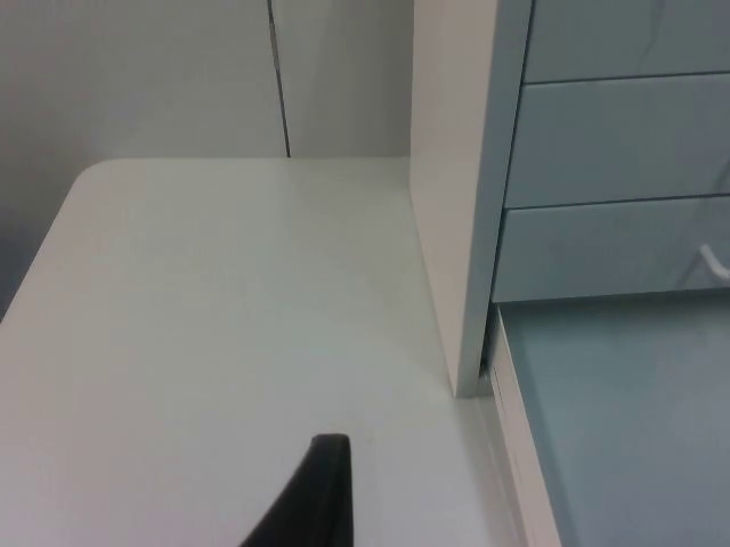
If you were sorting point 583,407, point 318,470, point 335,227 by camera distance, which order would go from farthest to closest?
1. point 335,227
2. point 583,407
3. point 318,470

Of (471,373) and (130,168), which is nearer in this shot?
(471,373)

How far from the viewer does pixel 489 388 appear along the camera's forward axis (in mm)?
507

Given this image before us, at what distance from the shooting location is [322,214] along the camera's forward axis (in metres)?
0.674

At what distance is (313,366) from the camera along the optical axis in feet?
1.760

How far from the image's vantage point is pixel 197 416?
50.3cm

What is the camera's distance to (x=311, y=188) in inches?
27.79

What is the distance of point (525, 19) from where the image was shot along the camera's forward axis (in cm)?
31.2

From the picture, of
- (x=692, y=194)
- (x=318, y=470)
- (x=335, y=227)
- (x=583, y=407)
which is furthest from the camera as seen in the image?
(x=335, y=227)

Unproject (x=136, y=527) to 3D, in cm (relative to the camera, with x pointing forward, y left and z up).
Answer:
(44.2, 14.6, -15.1)

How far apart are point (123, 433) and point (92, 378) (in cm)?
6.1

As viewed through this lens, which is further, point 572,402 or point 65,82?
point 65,82

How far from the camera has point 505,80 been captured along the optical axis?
1.088 feet

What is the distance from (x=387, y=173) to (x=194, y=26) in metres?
0.229

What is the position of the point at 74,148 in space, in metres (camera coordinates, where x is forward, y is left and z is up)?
(0.731, 0.305, 0.142)

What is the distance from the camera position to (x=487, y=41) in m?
0.328

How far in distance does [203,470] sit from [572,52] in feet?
1.119

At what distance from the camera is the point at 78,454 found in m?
0.482

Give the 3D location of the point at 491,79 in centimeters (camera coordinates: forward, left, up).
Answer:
(33.2, -5.7, 9.8)

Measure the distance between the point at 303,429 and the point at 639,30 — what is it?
12.81 inches

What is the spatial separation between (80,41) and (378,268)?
1.130 feet

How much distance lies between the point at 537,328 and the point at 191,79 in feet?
1.330

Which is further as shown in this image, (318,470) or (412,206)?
(412,206)
